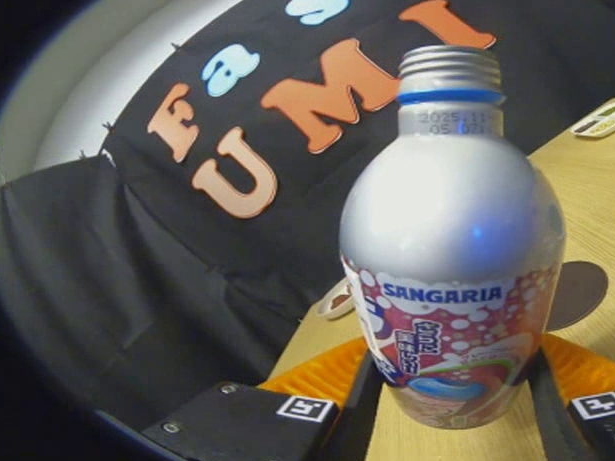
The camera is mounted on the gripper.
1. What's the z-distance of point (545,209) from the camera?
64 mm.
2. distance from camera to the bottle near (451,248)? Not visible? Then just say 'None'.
67 mm.
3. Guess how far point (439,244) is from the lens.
68 mm.
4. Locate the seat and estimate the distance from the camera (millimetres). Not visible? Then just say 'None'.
None
